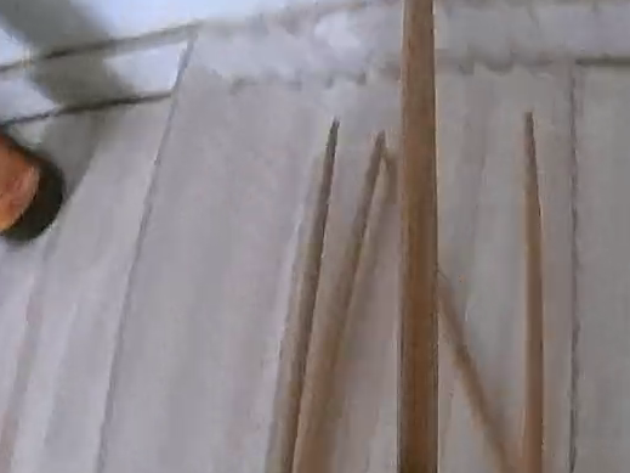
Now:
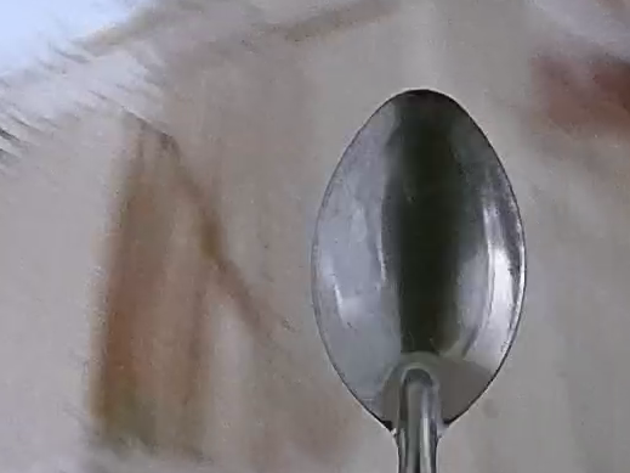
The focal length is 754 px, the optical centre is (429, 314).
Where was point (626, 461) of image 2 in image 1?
out of view
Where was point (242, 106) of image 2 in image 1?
[494, 144]
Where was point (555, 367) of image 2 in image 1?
out of view
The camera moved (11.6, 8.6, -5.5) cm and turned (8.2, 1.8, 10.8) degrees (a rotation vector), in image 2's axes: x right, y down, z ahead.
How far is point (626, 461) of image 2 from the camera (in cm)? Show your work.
In image 1: out of view, so can't triangulate
Depth ≈ 27.4 cm
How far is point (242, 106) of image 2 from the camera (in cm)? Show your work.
In image 1: (494, 144)
Lens distortion: too large to triangulate
Depth ≈ 41.2 cm
